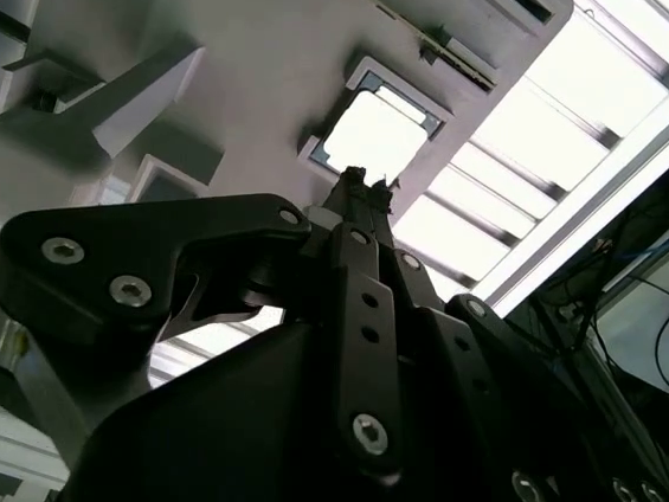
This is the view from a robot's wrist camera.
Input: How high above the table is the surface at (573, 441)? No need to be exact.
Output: Its height is 20 cm.
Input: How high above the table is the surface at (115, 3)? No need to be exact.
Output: It's 0 cm up.
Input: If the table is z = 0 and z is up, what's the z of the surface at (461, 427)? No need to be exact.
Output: It's 20 cm up.
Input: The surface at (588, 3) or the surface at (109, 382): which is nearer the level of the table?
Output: It's the surface at (588, 3).
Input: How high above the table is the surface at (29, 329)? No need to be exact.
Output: Its height is 19 cm.
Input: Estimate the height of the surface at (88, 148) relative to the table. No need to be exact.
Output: It's 13 cm up.
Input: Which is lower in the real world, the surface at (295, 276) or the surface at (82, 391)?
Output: It's the surface at (295, 276).
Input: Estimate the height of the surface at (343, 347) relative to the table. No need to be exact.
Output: Its height is 19 cm.
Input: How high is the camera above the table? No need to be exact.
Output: The camera is at 25 cm.
